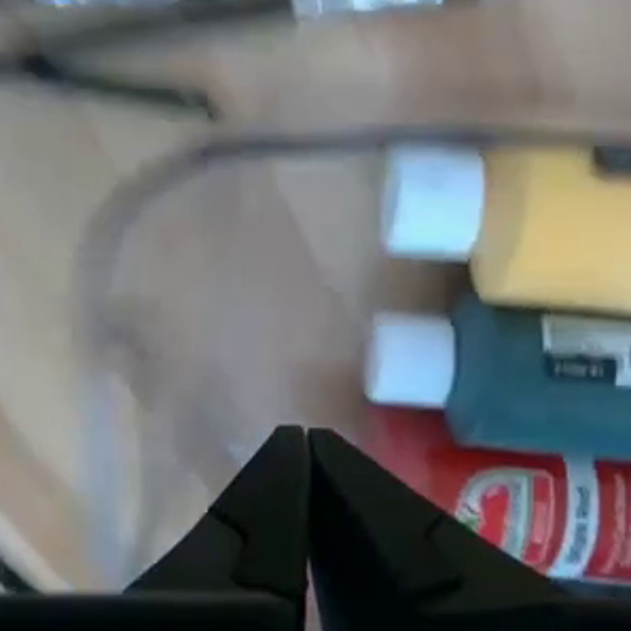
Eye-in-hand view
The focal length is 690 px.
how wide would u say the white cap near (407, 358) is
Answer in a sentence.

Edge to edge, the white cap near (407, 358) spans 2.5 cm.

